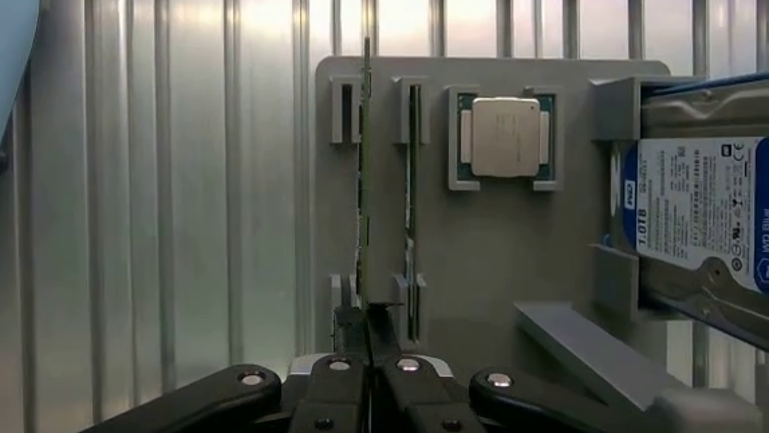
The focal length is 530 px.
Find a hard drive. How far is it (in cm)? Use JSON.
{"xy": [690, 184], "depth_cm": 23.4}
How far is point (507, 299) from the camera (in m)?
0.304
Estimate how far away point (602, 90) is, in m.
0.296
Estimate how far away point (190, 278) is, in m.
0.305
